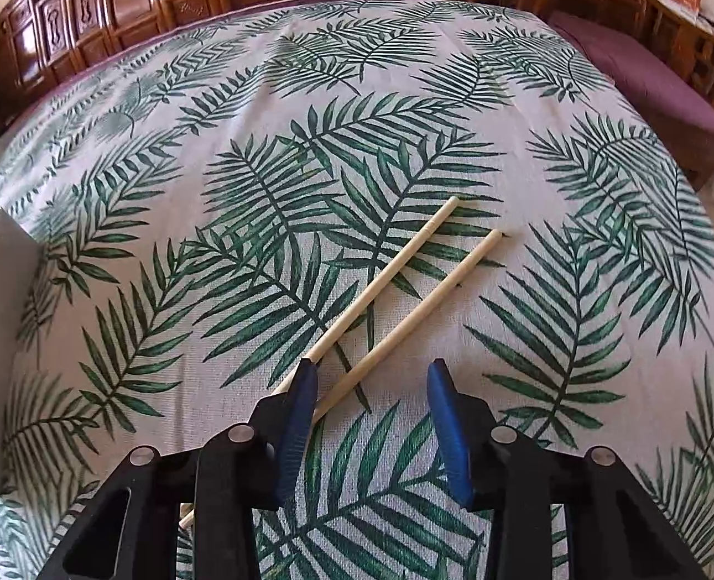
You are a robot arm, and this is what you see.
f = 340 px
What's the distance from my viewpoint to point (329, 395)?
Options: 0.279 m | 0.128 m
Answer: 0.128 m
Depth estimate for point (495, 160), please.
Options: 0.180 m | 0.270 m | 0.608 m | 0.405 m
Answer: 0.180 m
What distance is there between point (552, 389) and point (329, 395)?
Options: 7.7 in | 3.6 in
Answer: 3.6 in
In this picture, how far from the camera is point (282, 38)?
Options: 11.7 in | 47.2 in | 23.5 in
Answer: 11.7 in
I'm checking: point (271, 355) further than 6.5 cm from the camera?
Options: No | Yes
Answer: Yes
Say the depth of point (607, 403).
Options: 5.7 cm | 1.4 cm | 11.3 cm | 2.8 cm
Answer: 11.3 cm
